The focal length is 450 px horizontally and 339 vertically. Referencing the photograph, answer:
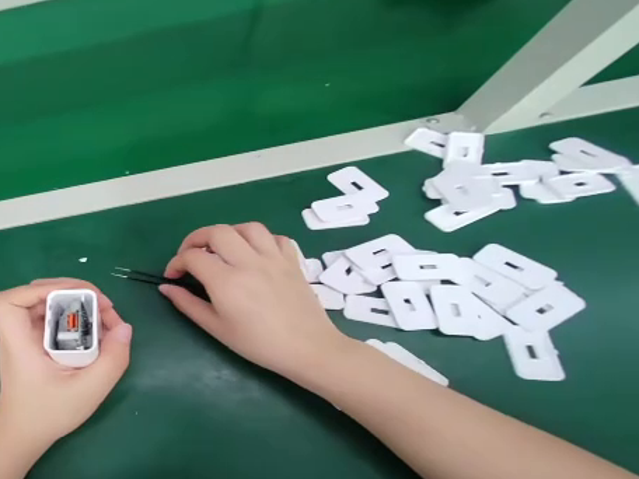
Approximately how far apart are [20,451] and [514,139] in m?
0.52

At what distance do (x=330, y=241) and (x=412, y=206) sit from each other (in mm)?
81

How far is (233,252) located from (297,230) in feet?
0.35

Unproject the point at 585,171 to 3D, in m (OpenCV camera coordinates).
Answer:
(0.188, -0.069, 0.526)

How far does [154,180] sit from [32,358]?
10.23 inches

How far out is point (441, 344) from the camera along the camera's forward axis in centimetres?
40.1

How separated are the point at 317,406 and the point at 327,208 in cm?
21.1

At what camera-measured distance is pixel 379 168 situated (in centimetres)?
48.1

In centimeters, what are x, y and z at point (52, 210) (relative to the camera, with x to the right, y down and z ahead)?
(-21.9, -4.1, 36.0)

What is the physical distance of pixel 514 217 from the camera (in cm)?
48.2

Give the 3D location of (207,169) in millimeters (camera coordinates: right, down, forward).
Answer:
(-92, -87, 428)

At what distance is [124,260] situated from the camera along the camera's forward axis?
353mm

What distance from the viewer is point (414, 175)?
483mm

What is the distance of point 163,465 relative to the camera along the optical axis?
0.942 ft

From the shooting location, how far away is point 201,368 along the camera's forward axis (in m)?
0.33

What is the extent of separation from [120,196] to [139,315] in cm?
14.9

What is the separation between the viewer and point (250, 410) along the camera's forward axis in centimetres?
32.4

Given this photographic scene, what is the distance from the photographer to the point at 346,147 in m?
0.48
